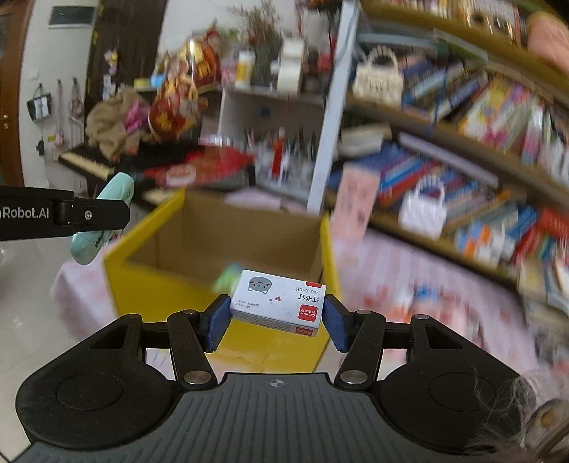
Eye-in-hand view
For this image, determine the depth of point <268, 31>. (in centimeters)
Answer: ~70.8cm
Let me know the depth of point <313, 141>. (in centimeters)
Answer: ~88.7cm
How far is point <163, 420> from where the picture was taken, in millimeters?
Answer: ~39mm
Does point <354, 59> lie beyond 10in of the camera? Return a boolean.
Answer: true
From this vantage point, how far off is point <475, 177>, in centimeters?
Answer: ~55.1cm
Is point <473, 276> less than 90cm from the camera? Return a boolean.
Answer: true
